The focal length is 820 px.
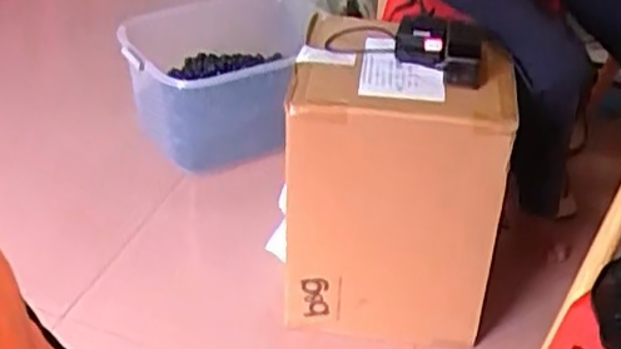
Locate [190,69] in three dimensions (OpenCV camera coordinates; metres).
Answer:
(-0.306, -0.270, 2.096)

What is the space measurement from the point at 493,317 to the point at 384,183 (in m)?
0.51

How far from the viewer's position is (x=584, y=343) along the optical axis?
1.24 metres

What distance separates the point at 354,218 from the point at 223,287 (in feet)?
1.86

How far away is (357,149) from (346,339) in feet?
1.21

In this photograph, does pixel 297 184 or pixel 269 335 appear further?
pixel 269 335

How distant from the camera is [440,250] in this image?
1365mm

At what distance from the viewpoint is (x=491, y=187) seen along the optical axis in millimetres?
1241

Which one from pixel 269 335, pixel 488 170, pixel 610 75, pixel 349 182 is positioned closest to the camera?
pixel 488 170

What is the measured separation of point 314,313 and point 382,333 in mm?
125

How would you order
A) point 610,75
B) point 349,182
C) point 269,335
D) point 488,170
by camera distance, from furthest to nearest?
1. point 610,75
2. point 269,335
3. point 349,182
4. point 488,170

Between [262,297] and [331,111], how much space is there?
1.834ft

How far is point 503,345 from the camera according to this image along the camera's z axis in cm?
148.5

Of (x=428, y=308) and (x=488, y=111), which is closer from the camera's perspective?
(x=488, y=111)

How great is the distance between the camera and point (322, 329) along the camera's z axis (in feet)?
4.82

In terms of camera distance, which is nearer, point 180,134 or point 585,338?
point 585,338

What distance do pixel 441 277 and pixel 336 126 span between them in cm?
32.9

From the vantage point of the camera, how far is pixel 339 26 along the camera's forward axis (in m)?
1.50

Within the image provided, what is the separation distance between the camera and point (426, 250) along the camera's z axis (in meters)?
1.36

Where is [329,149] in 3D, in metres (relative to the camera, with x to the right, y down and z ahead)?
(0.032, -0.041, 1.326)

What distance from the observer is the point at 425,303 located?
1432 mm

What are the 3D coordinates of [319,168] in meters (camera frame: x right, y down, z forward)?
(0.016, -0.010, 1.367)

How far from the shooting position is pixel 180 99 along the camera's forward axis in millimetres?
1875
